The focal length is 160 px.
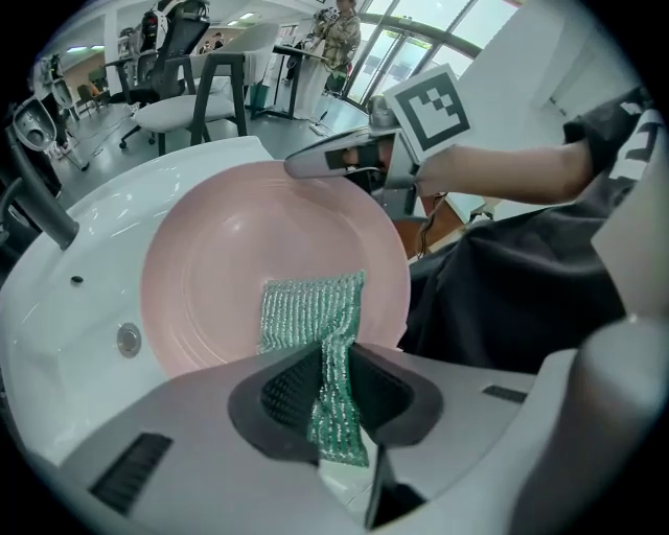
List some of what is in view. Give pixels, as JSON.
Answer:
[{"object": "scrubber", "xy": [310, 310]}]

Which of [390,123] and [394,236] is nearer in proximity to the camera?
[390,123]

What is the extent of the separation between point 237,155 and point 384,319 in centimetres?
32.0

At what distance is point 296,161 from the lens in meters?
0.149

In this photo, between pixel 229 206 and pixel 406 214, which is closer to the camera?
pixel 229 206

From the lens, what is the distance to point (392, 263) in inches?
6.29

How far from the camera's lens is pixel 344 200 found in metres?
0.173

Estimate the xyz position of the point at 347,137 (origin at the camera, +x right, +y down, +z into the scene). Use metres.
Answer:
(0.015, -0.127, 0.130)

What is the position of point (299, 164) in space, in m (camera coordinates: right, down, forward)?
(-0.035, -0.109, 0.149)

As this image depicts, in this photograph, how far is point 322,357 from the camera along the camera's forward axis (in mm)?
97

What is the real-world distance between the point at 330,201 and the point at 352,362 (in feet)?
0.535

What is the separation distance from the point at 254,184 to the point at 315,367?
0.187m

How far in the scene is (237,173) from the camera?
14.4 centimetres

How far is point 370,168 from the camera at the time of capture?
5.51 inches

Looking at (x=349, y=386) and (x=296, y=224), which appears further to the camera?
(x=296, y=224)

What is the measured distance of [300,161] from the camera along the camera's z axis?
14.6 cm

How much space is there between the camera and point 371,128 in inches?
4.38

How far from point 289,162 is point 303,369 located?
19.1 cm
